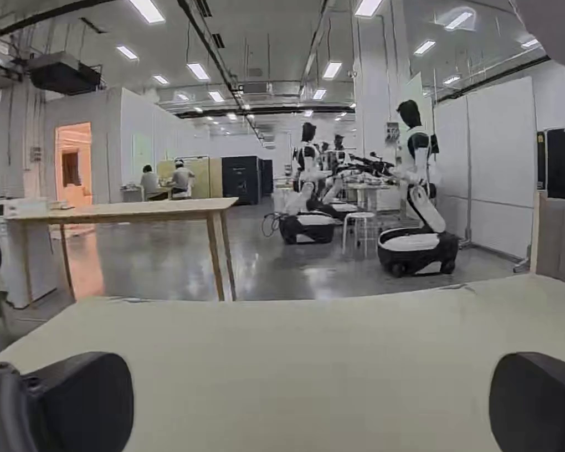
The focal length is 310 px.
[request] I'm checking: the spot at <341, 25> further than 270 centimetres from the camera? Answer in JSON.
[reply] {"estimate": true}
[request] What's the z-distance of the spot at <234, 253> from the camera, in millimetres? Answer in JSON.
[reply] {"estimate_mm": 3843}
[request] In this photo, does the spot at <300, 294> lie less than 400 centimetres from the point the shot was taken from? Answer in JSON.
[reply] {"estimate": true}
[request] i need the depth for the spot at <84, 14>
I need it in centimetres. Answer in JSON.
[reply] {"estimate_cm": 560.3}
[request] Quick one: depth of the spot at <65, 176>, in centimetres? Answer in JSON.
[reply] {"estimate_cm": 657.5}
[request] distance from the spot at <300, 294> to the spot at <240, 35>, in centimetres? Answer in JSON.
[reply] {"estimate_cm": 803.3}
